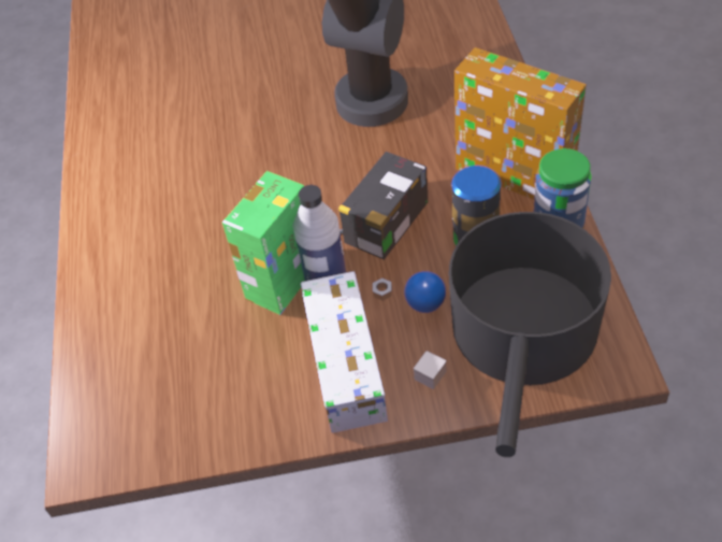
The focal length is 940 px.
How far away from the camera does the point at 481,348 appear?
46.89 inches

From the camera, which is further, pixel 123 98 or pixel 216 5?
pixel 216 5

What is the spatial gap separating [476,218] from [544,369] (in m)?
0.233

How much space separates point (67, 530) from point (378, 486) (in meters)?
0.646

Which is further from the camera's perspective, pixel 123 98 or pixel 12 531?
pixel 12 531

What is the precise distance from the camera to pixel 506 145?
4.480 ft

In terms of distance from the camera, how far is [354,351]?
3.921 ft

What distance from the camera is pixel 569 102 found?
1256mm

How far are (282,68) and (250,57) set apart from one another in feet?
0.227

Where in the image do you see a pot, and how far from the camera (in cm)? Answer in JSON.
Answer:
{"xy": [528, 297], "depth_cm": 130.0}

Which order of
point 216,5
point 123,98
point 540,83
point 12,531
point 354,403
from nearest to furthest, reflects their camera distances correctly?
1. point 354,403
2. point 540,83
3. point 123,98
4. point 216,5
5. point 12,531

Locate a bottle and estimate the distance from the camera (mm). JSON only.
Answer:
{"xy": [317, 237], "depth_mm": 1223}

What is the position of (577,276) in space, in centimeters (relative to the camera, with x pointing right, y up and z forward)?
(29.4, -0.8, 128.8)

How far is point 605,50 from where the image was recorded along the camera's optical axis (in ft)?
8.861

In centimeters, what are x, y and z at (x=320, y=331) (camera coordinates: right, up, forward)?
(-5.2, -7.9, 121.8)

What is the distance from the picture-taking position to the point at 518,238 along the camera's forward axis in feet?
4.217

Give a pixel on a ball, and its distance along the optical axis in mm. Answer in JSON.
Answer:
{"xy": [424, 291], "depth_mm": 1262}

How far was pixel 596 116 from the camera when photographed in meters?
2.535

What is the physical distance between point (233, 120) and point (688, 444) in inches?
43.86

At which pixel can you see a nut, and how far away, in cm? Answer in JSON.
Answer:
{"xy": [381, 285], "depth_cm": 133.3}

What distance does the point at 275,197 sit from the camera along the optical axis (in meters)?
1.235
